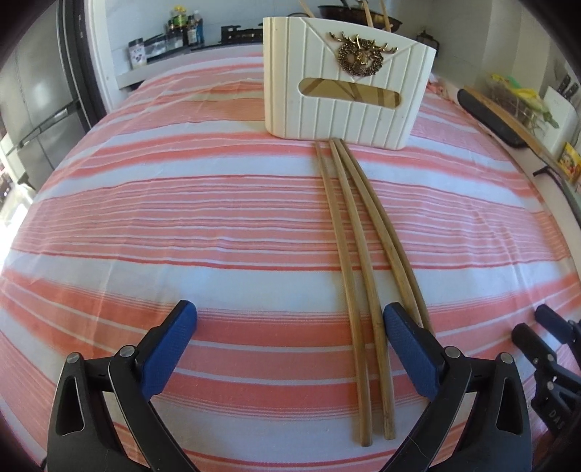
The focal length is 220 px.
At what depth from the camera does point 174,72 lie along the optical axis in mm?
422

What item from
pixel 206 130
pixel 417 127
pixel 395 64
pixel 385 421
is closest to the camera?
pixel 385 421

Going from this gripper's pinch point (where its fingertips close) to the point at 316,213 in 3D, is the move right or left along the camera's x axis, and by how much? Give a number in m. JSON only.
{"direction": "right", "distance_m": 0.019}

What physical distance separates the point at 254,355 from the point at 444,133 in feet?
1.219

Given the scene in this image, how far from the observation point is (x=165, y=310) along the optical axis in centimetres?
10.8

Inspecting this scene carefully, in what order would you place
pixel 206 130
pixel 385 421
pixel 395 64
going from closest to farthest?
pixel 385 421, pixel 395 64, pixel 206 130

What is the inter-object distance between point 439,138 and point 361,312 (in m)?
0.283

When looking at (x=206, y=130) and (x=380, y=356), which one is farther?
(x=206, y=130)

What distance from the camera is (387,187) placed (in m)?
0.170

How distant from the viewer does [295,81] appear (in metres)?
0.156

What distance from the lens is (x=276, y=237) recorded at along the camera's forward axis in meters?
0.138

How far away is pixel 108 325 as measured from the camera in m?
0.098

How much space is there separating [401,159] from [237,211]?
169 millimetres

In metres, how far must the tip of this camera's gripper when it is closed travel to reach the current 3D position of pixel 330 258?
0.035

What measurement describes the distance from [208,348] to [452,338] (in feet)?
0.459

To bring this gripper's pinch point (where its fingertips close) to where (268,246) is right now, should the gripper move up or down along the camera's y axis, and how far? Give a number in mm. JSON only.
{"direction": "up", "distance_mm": 31}

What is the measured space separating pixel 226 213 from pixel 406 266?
12.2 cm

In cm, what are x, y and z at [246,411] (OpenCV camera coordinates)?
(-2.0, 8.1, 8.1)

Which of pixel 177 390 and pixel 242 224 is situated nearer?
pixel 177 390

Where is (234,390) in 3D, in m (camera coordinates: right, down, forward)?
(-0.026, 0.072, 0.088)

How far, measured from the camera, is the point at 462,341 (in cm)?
9.8

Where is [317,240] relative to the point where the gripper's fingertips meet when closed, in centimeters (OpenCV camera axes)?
(1.9, -3.4, 0.8)

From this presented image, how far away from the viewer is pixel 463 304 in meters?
0.112

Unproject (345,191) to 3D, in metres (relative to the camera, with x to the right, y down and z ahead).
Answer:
(0.042, -0.036, 0.159)

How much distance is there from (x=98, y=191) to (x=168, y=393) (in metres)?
0.202

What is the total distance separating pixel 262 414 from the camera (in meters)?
0.081

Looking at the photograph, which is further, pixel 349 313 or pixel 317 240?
pixel 317 240
